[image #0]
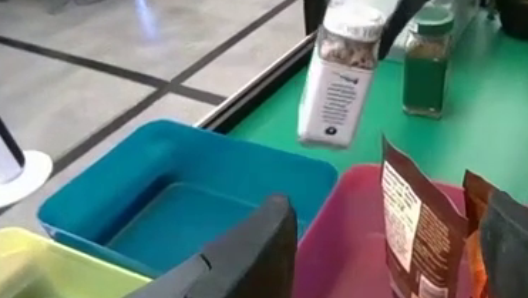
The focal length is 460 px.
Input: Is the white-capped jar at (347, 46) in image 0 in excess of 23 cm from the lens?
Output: yes
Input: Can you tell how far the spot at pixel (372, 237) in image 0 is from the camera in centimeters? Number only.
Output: 35.4
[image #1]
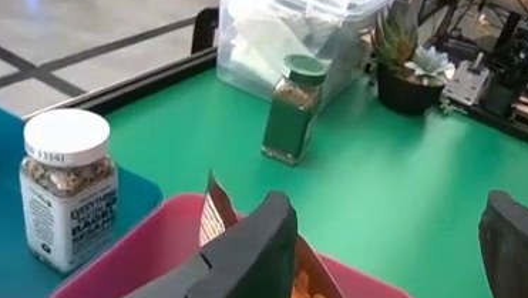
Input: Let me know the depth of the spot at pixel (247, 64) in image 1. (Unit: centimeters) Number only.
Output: 58.0
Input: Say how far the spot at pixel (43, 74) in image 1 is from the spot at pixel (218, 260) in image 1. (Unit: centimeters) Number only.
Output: 222.5
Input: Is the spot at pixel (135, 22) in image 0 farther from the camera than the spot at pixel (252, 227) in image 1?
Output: yes
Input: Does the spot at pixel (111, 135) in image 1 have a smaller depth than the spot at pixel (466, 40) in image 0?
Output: yes
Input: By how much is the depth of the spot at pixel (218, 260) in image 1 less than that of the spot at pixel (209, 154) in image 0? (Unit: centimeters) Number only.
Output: 33.4
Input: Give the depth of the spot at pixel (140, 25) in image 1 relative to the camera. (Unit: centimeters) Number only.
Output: 265.4
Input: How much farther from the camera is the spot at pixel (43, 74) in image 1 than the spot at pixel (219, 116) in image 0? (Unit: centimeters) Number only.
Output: 158.0
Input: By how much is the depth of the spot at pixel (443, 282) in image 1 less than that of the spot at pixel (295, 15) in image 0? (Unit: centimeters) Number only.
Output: 229.7
